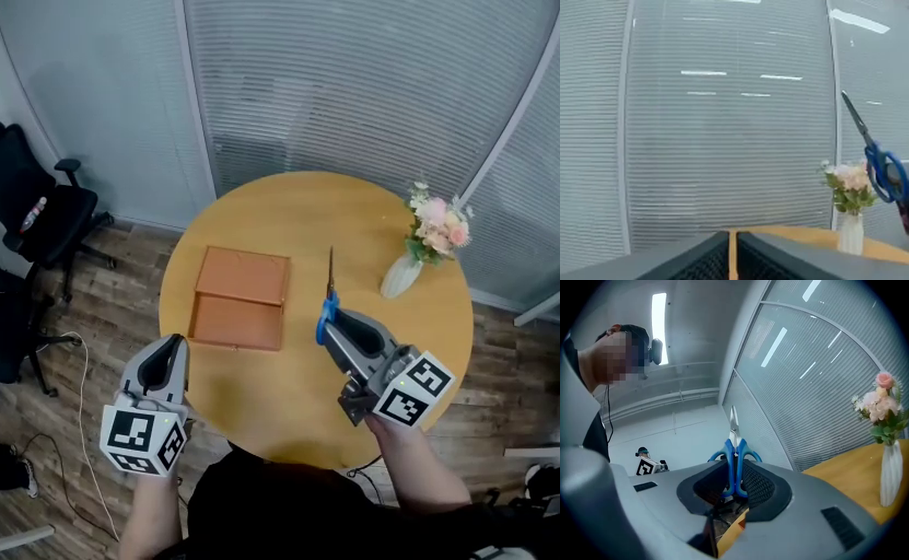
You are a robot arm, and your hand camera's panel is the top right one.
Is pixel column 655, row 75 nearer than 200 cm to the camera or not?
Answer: Yes.
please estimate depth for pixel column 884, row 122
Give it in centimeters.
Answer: That's 110.3 cm.
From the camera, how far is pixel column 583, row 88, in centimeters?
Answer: About 81.0 cm.
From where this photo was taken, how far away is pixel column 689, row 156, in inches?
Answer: About 35.9 in.
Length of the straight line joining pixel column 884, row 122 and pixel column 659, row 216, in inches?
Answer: Close to 55.0 in.
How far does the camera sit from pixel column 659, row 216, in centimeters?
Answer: Maybe 89.1 cm.
